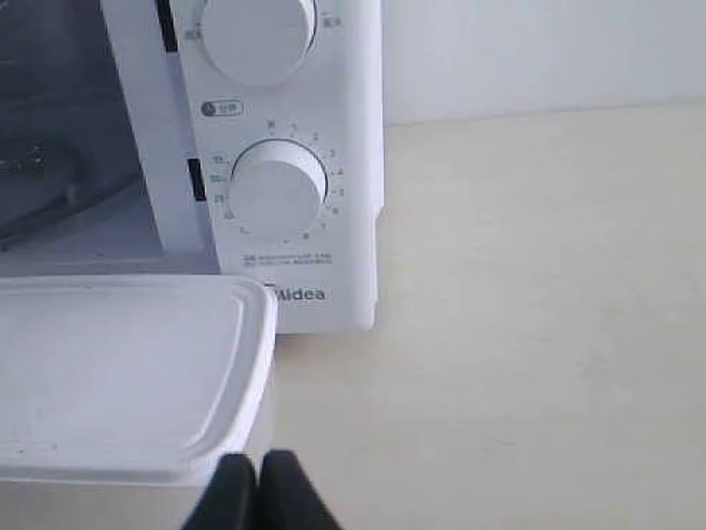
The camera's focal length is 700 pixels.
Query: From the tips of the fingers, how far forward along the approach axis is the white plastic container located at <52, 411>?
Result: 168 millimeters.
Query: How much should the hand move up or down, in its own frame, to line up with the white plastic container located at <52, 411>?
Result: 73 millimeters down.
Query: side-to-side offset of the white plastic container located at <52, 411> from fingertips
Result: 87 millimeters to the left.
